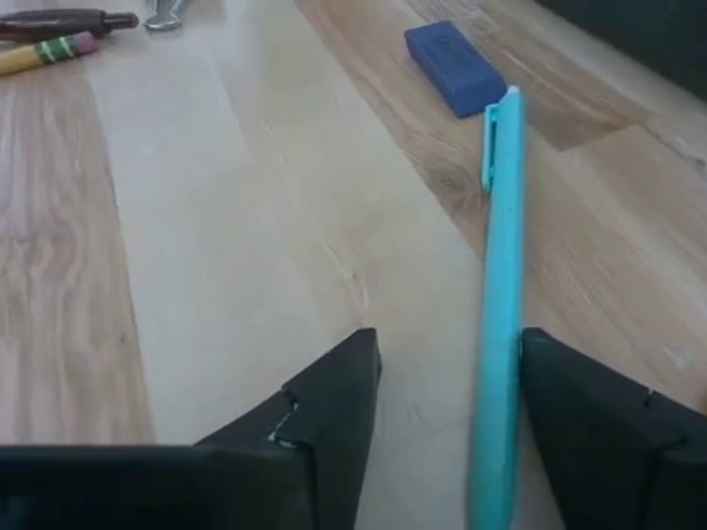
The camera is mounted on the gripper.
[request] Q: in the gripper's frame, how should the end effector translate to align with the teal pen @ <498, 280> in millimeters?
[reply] 4 mm right, then 29 mm up
